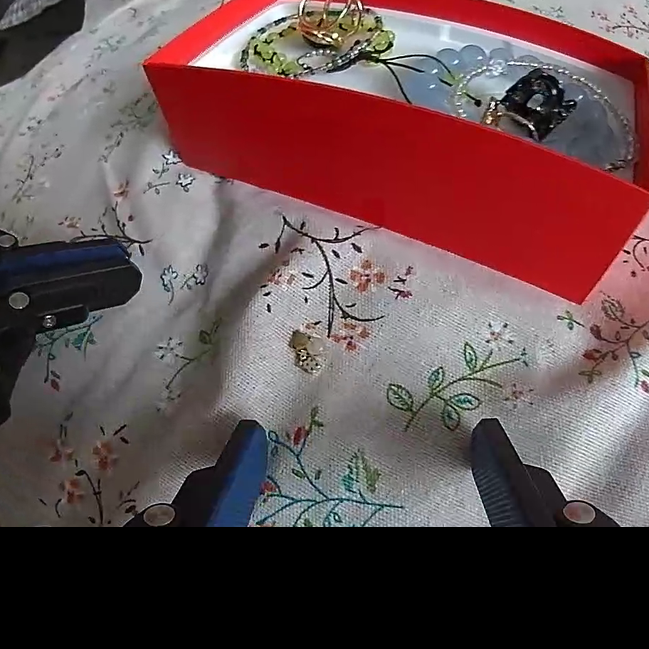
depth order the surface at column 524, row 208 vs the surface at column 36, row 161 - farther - the surface at column 36, row 161
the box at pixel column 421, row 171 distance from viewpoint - 13 centimeters
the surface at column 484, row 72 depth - 14 centimeters
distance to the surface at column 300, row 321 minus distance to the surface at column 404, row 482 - 3 centimeters
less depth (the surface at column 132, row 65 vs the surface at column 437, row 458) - the surface at column 437, row 458
